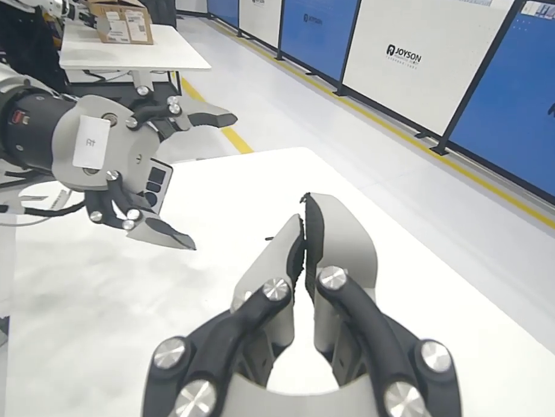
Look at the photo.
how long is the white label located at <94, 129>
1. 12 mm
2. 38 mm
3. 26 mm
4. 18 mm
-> 2
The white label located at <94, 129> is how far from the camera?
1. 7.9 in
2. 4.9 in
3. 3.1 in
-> 1
